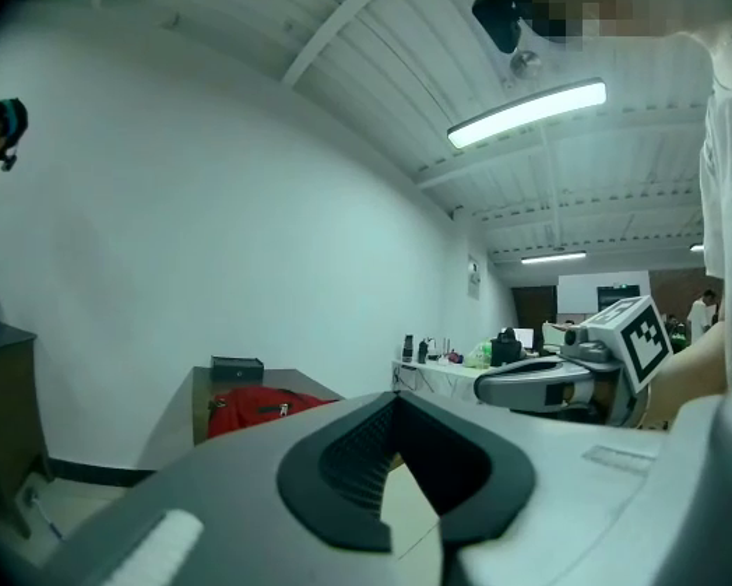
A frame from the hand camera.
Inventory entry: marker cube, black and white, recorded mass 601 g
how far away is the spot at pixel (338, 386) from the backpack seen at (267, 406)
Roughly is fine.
roughly 1.1 metres
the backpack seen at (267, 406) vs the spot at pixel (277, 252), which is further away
The spot at pixel (277, 252), by depth.
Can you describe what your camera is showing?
A wide-angle view of a white-walled room with a gripper in the foreground, a red fabric item on a dark table, a cluttered white table, a device with a black-and-white marker cube, and people in the background.
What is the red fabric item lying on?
The red fabric item is lying on a dark table against the wall.
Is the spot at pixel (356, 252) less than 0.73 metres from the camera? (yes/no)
no
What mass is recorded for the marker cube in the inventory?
The recorded mass of the marker cube is 601 g.
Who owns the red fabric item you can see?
I can't tell from the photo.
